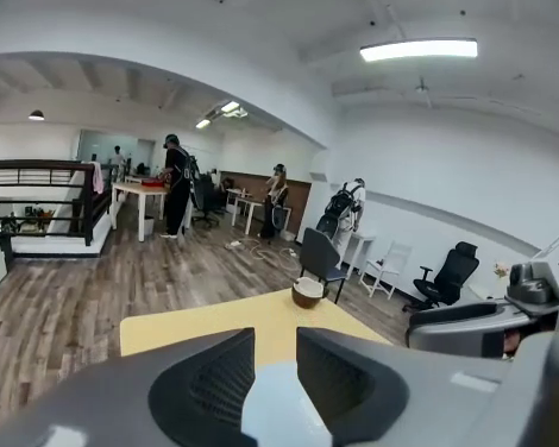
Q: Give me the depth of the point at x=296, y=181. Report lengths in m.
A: 4.69 meters
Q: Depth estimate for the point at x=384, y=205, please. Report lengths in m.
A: 2.94 meters
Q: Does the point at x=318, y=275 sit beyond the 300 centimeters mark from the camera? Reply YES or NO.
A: NO
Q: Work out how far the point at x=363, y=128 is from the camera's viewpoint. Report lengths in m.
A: 3.17 meters
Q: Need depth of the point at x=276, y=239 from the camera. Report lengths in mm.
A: 4194 millimeters
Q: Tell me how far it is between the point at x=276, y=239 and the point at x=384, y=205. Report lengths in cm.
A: 243 centimeters
